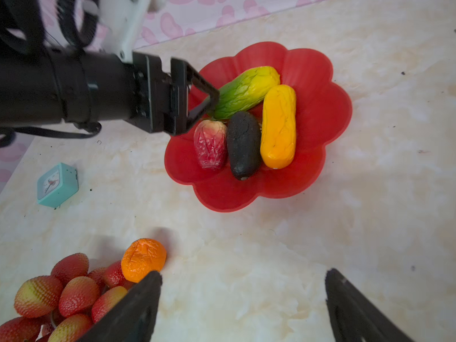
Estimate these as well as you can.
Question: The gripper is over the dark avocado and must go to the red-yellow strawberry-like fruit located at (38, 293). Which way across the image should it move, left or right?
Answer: left

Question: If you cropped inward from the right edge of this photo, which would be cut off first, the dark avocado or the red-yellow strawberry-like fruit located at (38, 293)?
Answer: the dark avocado

